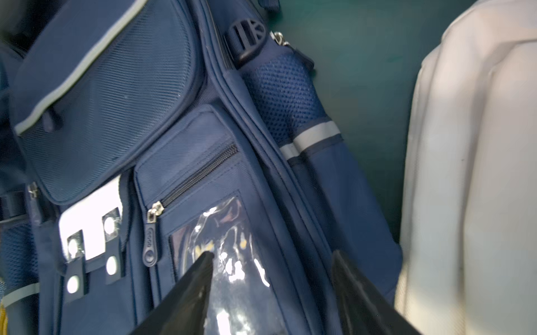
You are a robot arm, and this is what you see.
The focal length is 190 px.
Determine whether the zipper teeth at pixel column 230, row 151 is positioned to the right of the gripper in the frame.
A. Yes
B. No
B.
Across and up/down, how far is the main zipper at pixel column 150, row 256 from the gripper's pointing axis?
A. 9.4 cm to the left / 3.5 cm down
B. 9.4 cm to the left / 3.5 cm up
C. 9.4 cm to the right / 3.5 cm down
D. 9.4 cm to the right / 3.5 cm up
A.
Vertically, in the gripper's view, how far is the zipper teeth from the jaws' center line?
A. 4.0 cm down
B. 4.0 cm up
B.
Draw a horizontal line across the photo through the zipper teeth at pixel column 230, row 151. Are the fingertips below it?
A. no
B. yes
B.
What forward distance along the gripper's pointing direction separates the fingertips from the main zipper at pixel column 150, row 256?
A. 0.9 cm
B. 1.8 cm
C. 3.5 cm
C.
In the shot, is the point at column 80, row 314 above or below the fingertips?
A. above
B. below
B.
